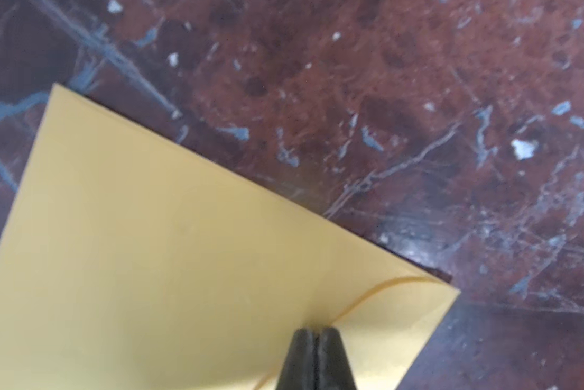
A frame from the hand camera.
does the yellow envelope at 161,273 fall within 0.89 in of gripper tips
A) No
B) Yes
A) No
